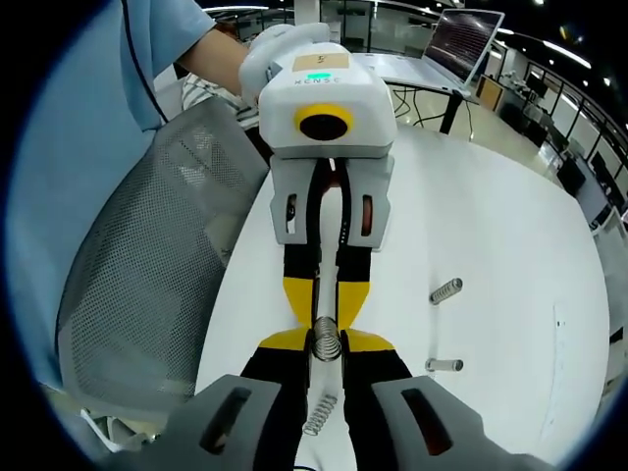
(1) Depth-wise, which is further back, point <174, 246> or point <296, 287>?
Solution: Point <174, 246>.
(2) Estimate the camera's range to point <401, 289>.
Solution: About 9.1 inches.
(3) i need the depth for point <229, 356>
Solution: About 7.5 inches.
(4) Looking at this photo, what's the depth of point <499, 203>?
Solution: About 12.1 inches.
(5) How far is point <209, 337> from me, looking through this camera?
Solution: About 8.0 inches.
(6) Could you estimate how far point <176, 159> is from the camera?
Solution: About 8.1 inches.
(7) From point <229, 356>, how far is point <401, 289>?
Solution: About 8.5 inches.
